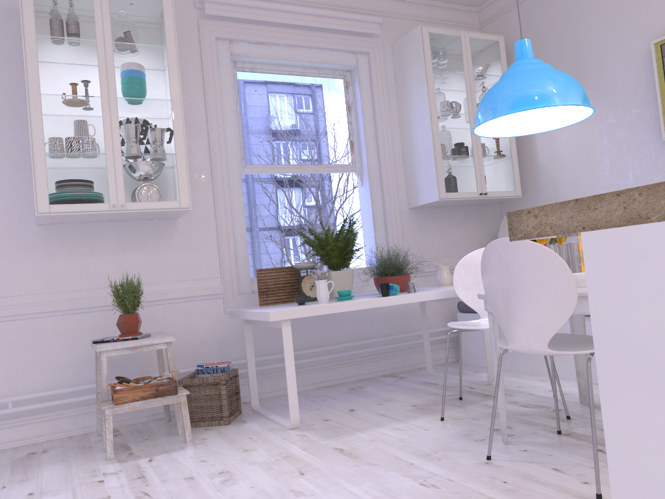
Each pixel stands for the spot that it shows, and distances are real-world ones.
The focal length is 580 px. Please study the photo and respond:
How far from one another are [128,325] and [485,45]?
11.1 feet

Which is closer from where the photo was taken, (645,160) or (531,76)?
(531,76)

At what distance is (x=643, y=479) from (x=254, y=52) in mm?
3917

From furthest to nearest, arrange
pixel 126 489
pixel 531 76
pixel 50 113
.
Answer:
pixel 50 113 → pixel 531 76 → pixel 126 489

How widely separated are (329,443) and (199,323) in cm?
144

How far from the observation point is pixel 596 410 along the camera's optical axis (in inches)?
109

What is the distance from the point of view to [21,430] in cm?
324

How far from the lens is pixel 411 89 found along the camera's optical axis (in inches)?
174

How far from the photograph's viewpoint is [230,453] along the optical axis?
8.73ft

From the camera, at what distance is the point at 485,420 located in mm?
2793

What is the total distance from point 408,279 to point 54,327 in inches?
83.9

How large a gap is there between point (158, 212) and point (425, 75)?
220 cm

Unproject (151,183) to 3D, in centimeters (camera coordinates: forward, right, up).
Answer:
(330, -104, 38)

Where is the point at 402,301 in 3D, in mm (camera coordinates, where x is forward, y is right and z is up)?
(3252, 394, -292)

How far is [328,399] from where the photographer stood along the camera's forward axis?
3.59 meters

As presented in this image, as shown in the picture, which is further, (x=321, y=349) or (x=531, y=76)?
(x=321, y=349)

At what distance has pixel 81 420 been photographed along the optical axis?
338cm

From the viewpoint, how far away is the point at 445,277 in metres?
3.86

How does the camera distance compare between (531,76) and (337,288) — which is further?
(337,288)

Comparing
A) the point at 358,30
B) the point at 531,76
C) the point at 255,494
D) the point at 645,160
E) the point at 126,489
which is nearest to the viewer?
the point at 255,494

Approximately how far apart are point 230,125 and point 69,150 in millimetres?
1173

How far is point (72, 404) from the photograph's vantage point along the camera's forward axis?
338cm

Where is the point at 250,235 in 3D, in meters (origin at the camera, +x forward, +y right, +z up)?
(7.46, -1.06, 0.18)
